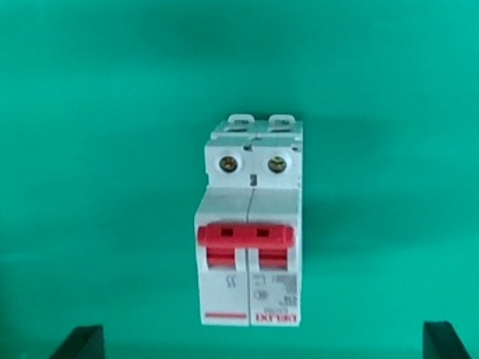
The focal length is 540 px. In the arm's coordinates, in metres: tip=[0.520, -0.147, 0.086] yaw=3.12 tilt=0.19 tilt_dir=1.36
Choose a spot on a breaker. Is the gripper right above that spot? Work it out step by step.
Breaker: at (247, 224)
Spot straight below the gripper: (270, 285)
Gap right in the image ~ -0.008 m
Gap up in the image ~ 0.024 m
Image right, in the arm's axes = (cos(yaw), sin(yaw)) = (cos(3.12), sin(3.12)) = (-1.000, 0.022)
Image up, in the arm's axes = (-sin(yaw), cos(yaw)) = (-0.022, -1.000)
Move = gap right * image right + gap up * image up = -0.008 * (-1.000, 0.022) + 0.024 * (-0.022, -1.000) = (0.007, -0.024) m
Target = tip + move = (0.520, -0.147) + (0.007, -0.024) = (0.527, -0.171) m
Distance to move = sqrt(0.007**2 + (-0.024)**2) = 0.025 m
Lined up (within 0.02 m)? 0.025 >= 0.02, so no
